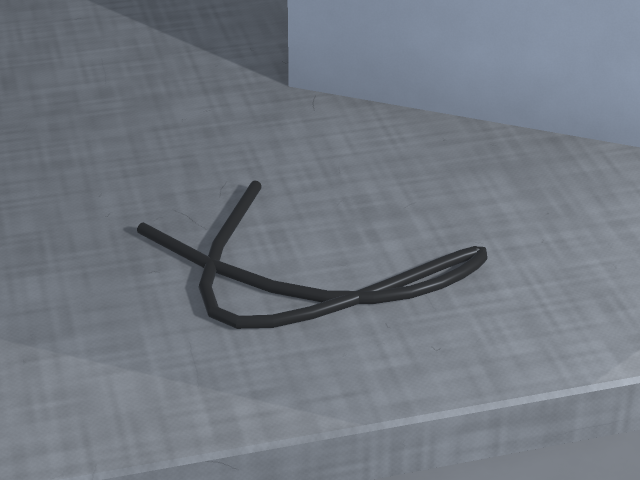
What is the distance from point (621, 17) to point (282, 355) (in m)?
0.247

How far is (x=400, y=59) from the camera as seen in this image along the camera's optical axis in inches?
30.43

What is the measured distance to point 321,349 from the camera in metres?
0.619

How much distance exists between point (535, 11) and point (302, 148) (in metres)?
0.134

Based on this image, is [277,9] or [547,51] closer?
[547,51]

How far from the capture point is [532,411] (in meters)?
0.597

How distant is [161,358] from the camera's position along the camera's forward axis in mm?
614

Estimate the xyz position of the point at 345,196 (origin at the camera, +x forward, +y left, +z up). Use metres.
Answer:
(0.715, -0.012, 0.021)

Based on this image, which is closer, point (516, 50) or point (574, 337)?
point (574, 337)

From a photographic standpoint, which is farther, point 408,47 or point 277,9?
point 277,9

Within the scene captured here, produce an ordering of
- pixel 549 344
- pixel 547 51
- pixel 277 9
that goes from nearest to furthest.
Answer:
pixel 549 344
pixel 547 51
pixel 277 9

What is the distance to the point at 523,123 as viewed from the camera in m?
0.769

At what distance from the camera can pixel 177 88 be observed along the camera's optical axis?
80.4 centimetres

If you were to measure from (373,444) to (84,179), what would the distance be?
8.91 inches

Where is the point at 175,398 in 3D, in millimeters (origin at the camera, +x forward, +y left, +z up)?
(593, 58, -63)

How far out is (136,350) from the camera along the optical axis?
61.8cm

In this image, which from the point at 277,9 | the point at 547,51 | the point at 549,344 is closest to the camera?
the point at 549,344

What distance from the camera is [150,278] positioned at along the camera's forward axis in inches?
25.98

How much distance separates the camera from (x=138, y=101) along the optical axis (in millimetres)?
792

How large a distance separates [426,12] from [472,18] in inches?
0.94

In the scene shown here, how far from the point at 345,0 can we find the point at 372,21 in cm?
1.8

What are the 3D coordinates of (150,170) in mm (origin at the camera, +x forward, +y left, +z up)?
(735, 84, 34)

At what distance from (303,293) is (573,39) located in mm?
201
